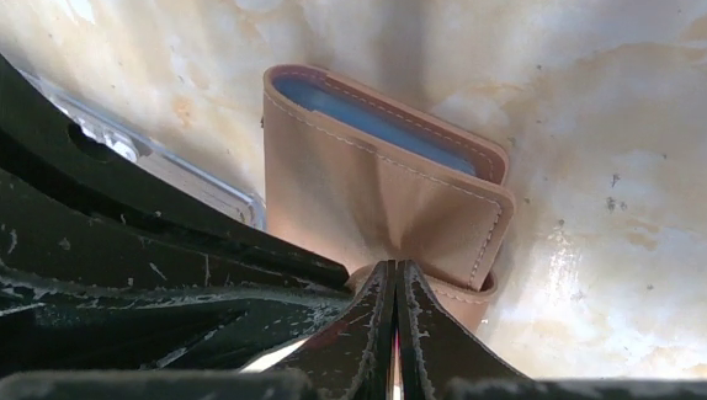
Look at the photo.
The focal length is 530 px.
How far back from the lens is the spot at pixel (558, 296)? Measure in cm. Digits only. 15.3
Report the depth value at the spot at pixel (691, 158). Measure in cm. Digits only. 10.8
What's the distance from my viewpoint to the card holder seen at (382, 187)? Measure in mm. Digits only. 134
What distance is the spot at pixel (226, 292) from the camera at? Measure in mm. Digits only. 115
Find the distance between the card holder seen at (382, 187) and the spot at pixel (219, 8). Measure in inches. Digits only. 3.2
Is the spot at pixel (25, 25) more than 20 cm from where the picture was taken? yes
